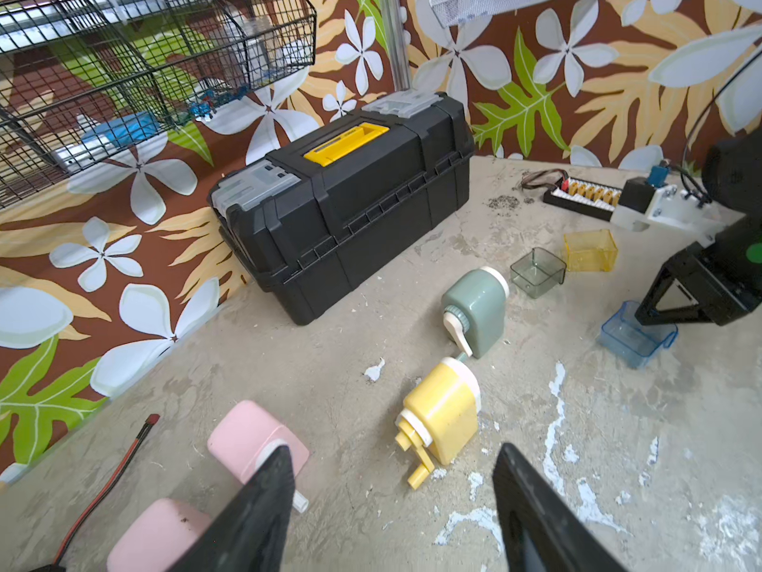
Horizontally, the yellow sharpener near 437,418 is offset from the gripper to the right.
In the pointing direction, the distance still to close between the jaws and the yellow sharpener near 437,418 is 13 centimetres.
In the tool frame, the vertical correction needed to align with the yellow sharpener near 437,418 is 13 centimetres down.
